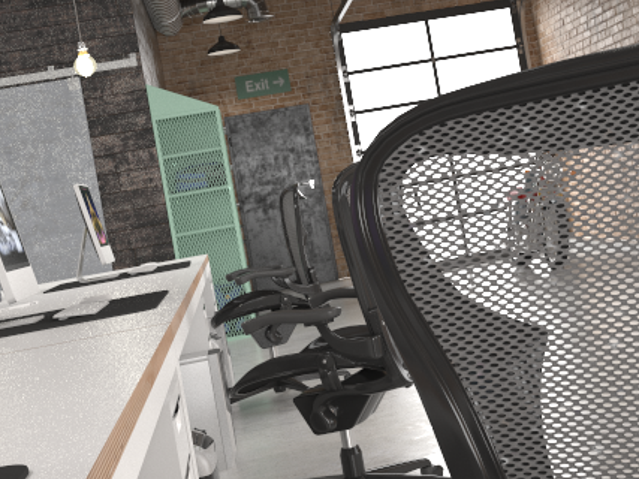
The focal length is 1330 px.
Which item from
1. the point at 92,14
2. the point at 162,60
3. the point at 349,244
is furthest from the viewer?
the point at 162,60

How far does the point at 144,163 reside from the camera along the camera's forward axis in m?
10.5

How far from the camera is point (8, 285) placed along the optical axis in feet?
12.6

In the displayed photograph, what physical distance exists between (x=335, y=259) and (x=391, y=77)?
226cm

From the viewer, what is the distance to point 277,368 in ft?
12.8

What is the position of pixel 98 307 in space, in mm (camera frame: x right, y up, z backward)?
(-645, -196, -3998)

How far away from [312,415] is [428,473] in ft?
2.06

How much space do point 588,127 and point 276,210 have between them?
1436 cm

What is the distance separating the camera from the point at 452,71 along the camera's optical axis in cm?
1574

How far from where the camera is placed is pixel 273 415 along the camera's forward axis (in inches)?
255

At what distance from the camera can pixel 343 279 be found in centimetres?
1560

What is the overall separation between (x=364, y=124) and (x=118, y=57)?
5610 millimetres

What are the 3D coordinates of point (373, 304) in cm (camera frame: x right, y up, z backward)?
(16, -19, -389)

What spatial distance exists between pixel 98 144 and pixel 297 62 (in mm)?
5485

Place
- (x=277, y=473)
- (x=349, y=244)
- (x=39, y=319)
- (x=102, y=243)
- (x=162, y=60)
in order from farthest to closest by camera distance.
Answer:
(x=162, y=60) → (x=102, y=243) → (x=277, y=473) → (x=39, y=319) → (x=349, y=244)

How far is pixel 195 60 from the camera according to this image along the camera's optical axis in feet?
51.0

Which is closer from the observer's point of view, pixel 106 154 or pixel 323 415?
pixel 323 415

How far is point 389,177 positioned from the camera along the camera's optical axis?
1.34 meters

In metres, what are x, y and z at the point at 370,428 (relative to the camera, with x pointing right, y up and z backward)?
(0.22, -0.79, -5.62)

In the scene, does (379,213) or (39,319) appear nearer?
(379,213)

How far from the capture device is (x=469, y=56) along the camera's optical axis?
51.7ft

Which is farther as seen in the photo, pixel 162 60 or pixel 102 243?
pixel 162 60

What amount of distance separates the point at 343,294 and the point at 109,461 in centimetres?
285
